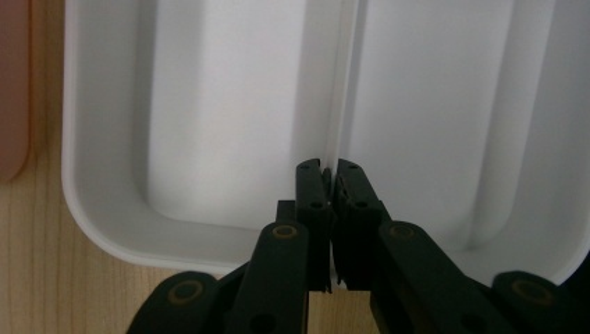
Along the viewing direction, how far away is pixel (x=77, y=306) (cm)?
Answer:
12 centimetres.
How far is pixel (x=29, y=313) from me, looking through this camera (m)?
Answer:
Looks like 0.12 metres.
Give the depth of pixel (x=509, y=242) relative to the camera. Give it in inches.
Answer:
Maybe 4 inches.
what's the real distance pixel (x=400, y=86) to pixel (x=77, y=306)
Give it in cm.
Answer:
That's roughly 16 centimetres.
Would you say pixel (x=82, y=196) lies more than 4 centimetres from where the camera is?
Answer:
yes
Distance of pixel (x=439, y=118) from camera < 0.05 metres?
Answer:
no
